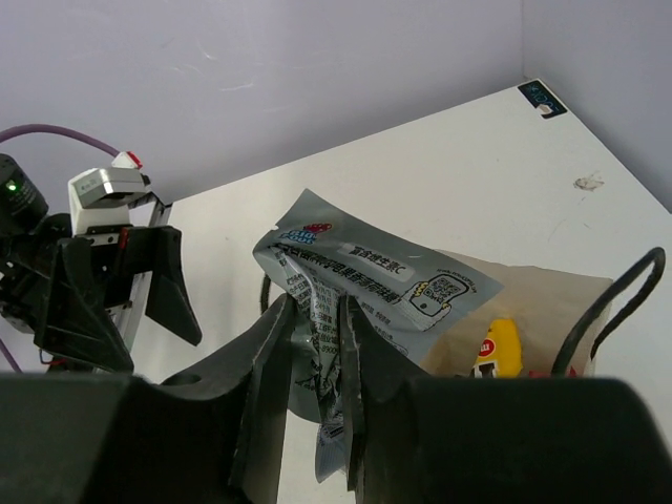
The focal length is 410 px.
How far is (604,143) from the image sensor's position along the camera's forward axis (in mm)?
562

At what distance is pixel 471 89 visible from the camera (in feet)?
2.431

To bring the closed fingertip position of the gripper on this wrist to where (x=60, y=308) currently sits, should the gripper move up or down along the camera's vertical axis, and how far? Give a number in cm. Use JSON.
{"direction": "down", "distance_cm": 2.5}

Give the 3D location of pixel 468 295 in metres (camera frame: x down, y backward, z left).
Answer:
(0.015, -0.160, -0.052)

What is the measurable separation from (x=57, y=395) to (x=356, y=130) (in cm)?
79.1

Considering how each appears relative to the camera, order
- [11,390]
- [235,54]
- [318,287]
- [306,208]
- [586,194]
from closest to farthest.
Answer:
[11,390] < [318,287] < [306,208] < [586,194] < [235,54]

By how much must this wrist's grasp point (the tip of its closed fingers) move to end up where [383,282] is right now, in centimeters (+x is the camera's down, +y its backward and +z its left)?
(-0.7, -0.8, -2.4)

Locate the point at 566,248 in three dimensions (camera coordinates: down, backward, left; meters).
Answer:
(-0.011, -0.465, -0.262)

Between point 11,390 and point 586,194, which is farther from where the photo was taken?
point 586,194

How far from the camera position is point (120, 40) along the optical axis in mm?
632

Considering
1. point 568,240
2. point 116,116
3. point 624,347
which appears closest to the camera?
point 624,347

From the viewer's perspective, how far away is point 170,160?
791 millimetres

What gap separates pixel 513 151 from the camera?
23.46 inches

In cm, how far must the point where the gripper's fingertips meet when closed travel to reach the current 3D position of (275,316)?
3.4

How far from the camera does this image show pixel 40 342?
0.332m

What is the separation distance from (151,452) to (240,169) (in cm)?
82.3

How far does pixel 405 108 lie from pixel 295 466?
62.1 cm

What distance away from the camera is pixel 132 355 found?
1.877 ft

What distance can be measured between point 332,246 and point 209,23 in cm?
61.9

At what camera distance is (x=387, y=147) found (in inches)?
27.57

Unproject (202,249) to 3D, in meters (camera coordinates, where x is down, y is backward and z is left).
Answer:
(-0.015, -0.678, 0.222)

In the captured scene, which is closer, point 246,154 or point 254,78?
point 254,78

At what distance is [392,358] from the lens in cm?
8.8

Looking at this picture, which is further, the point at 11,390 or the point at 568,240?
the point at 568,240

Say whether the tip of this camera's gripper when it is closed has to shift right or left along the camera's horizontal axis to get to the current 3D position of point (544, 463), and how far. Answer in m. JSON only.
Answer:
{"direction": "right", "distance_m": 0.021}

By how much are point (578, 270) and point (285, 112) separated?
0.540 metres

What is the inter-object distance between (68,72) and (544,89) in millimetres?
774
